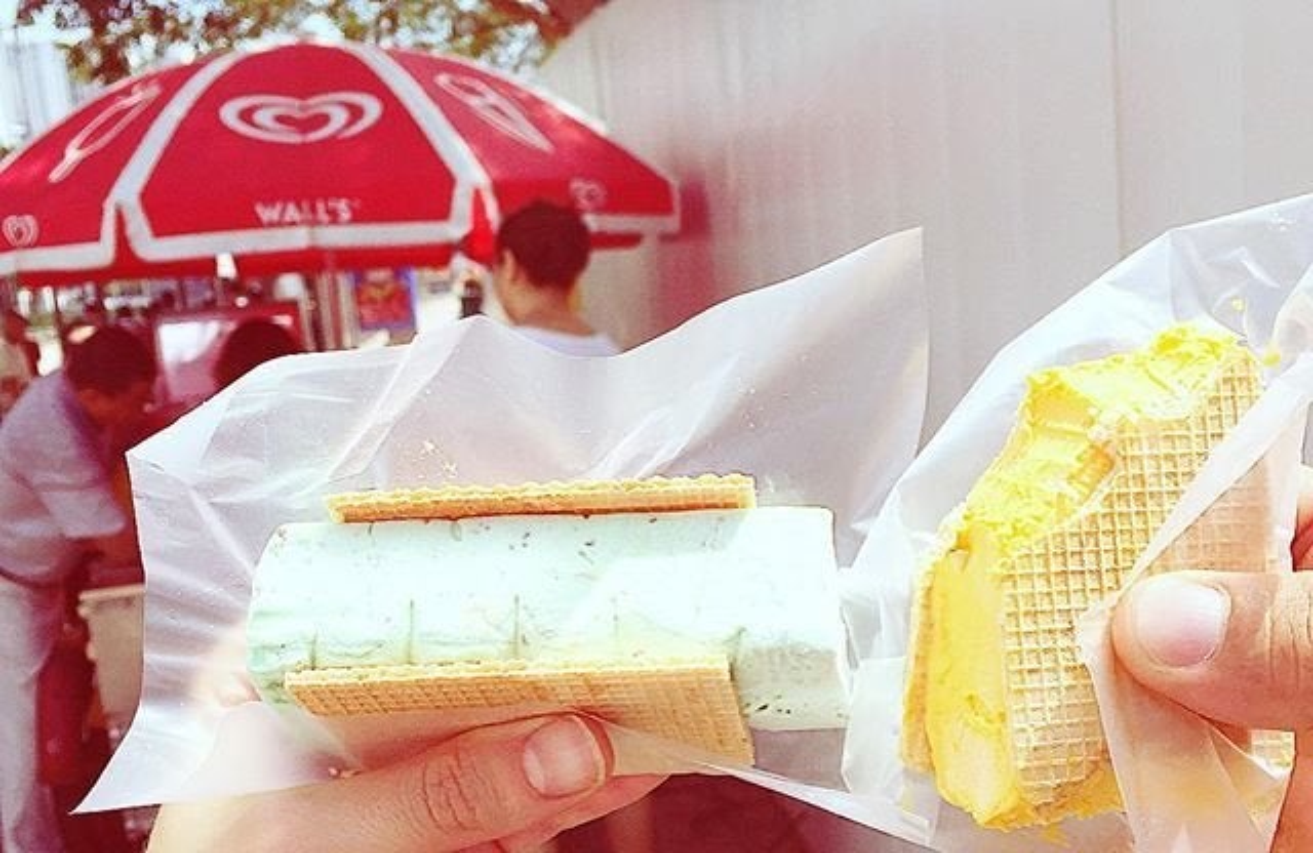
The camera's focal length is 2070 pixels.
Query: is the yellow ice cream slab closer than 8.2 inches to the camera
Result: No
Query: So how far away from us is the rectangular wafer biscuit at column 550, row 683 in this picture, in inches?
Result: Roughly 14 inches
Query: Please determine how far apart the crinkled plastic wrapping at column 501, row 423 and the ice cream sandwich at column 561, row 607 are. Report lengths in inches.
Result: Roughly 2 inches
Query: For the log: distance between the yellow ice cream slab at column 1059, row 569 and the point at column 499, row 689, in inches?
Result: Roughly 4 inches
